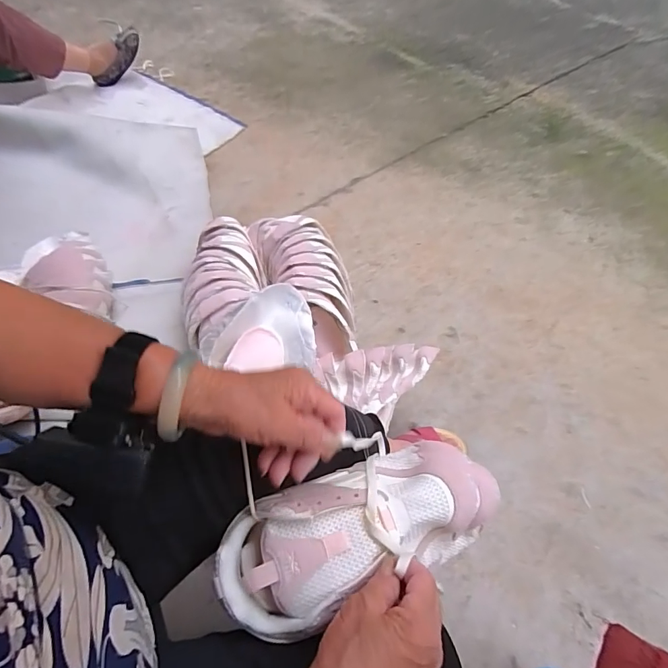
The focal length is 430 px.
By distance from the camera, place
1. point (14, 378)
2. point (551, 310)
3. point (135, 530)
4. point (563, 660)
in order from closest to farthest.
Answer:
point (14, 378), point (135, 530), point (563, 660), point (551, 310)

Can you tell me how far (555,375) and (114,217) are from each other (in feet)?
3.802

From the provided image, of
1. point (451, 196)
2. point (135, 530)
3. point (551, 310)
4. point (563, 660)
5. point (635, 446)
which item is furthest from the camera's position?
point (451, 196)

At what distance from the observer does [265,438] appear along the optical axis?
298 millimetres

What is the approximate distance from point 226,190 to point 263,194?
10.7 cm

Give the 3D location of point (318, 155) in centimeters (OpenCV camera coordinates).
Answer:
(-4.6, -53.8, 129.5)

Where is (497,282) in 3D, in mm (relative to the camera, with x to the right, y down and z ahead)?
(393, -124, 1031)

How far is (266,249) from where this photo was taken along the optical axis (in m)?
0.917

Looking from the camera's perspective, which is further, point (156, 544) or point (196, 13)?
point (196, 13)

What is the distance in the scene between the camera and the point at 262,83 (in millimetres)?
1496

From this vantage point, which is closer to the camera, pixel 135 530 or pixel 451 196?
pixel 135 530

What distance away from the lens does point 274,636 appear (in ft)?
1.086

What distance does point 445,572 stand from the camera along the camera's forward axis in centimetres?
69.5

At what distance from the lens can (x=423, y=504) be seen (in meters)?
0.355

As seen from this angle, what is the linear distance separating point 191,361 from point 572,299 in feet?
3.243

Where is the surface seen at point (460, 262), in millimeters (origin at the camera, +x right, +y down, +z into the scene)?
(316, -177, 1065)

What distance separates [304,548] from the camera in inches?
13.31

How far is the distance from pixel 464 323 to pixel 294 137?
82.2 centimetres

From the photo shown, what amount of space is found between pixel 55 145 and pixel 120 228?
0.339 meters

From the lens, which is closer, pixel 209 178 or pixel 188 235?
pixel 188 235

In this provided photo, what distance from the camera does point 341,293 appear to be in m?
0.858

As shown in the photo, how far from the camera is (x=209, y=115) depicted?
1.368 m

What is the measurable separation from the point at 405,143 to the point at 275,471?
4.124ft
